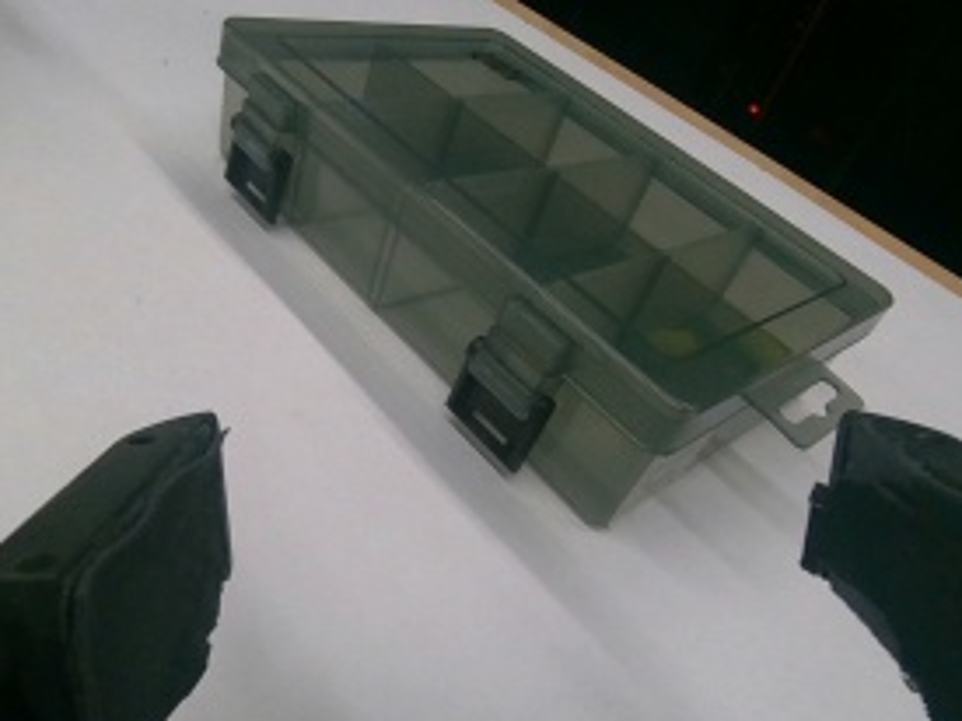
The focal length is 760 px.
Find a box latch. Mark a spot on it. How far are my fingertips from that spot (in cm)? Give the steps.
Where the fingertips would meet: pixel (517, 446), depth ≈ 11.2 cm
Box latch: pixel (501, 404), depth ≈ 18.8 cm
Forward = object depth - fingertip depth = 18.8 - 11.2 = 7.6 cm
Right of the fingertips ≈ 0.2 cm
Down from the fingertips ≈ -0.6 cm
Distance = √(forward² + right² + down²) = √(7.6² + 0.2² + (-0.6)²) = 7.6 cm
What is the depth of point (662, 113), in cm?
46.7
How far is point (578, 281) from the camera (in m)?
0.199
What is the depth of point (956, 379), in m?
0.323
